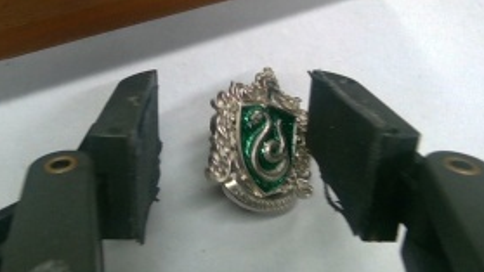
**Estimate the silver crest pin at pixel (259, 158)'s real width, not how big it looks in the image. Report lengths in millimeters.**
Approximately 25 millimeters.

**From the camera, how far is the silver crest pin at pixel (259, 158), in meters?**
Approximately 0.105 meters.

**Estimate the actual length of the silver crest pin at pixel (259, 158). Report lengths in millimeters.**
Approximately 37 millimeters.

